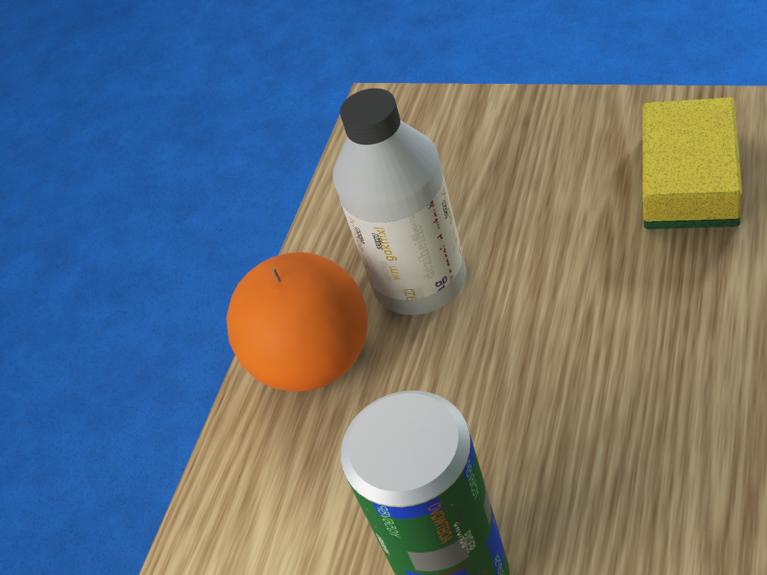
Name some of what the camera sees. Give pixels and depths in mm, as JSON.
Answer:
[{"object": "can", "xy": [423, 486], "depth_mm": 384}]

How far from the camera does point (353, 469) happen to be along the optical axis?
0.396 metres

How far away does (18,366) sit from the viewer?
1557mm

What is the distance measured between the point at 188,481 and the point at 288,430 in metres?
0.063

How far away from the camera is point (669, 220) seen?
0.604m

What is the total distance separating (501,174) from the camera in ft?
2.208

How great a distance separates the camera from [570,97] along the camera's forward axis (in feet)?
2.319

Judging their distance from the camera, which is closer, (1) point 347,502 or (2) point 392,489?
(2) point 392,489

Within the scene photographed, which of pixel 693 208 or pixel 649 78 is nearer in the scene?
pixel 693 208

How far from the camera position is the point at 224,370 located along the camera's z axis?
1460mm

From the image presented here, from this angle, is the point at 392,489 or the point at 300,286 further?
the point at 300,286

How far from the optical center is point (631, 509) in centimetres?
50.2

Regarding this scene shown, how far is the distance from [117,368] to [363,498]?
1183 millimetres

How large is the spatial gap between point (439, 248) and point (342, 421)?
0.114 meters

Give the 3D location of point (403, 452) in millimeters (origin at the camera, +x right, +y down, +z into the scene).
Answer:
(8, 65, 395)

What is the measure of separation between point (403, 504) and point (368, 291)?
0.858ft

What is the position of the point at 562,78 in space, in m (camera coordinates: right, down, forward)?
(0.306, -0.356, 1.704)

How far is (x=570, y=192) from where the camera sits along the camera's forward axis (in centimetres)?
64.8
